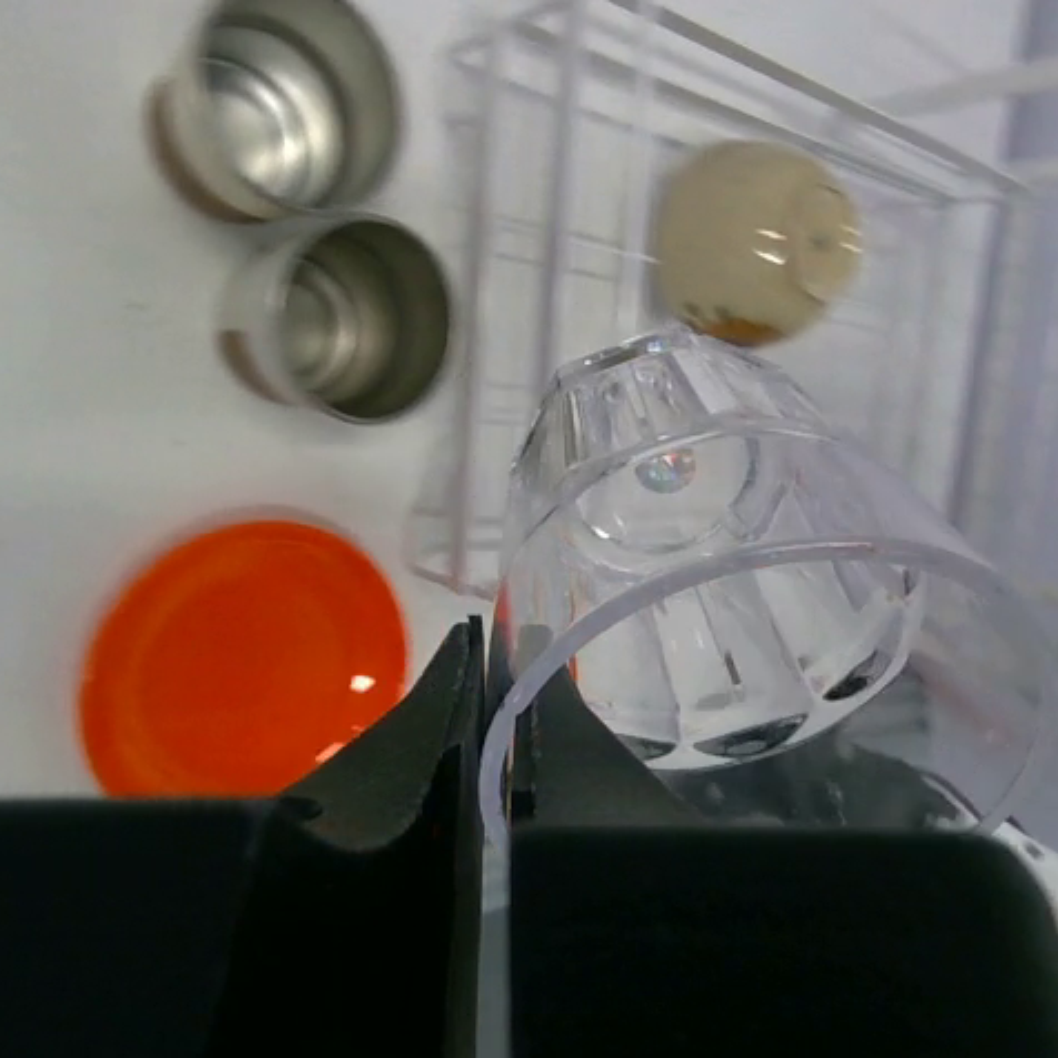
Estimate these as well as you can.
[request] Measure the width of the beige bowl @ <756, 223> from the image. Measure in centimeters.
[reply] 10.9 centimeters.
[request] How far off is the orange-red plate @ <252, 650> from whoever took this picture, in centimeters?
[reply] 39.9 centimeters.
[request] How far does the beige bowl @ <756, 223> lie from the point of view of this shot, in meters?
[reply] 0.433 meters.
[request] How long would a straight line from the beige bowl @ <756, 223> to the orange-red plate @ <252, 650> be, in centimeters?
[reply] 32.0 centimeters.
